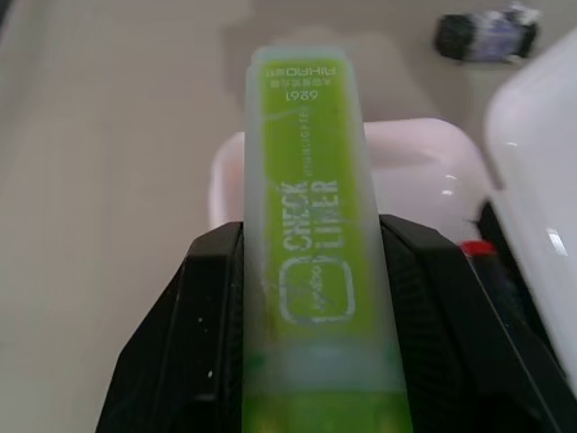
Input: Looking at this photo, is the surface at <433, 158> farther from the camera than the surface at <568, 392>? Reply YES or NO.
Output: YES
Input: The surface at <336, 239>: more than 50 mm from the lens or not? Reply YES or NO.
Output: YES
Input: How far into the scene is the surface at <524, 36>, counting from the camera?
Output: ~214 mm
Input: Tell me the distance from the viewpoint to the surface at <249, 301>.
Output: ~81 mm
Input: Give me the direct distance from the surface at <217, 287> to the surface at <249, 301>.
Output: ~11 mm
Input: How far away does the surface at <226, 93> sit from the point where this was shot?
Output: ~208 mm
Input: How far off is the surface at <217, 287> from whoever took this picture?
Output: ~71 mm
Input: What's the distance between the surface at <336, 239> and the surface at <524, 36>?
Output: ~178 mm
